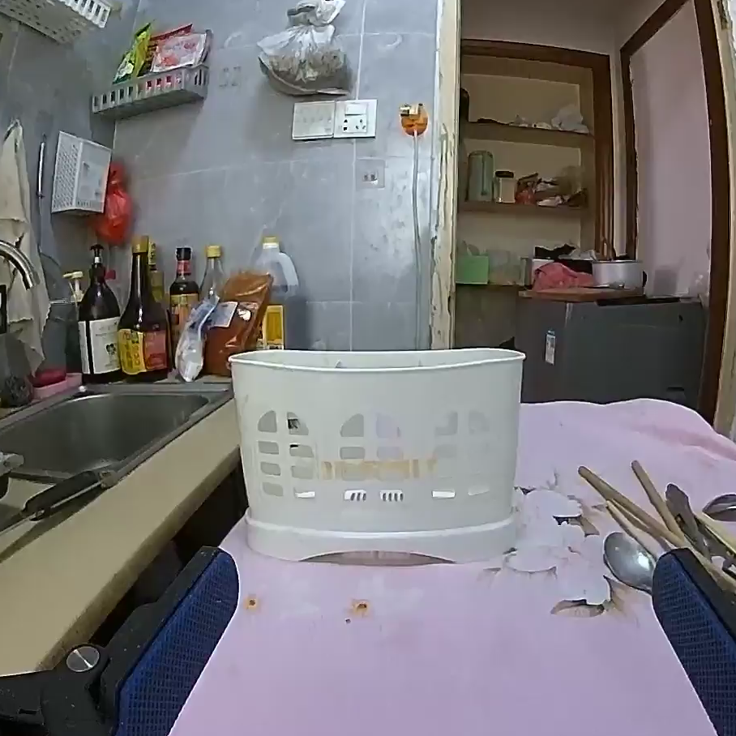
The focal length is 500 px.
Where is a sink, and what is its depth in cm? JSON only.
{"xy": [106, 427], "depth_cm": 71.7}
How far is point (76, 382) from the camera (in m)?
0.731
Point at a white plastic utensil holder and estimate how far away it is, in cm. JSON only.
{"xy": [379, 449], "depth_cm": 28.6}
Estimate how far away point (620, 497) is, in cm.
39.0
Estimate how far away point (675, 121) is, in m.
1.443
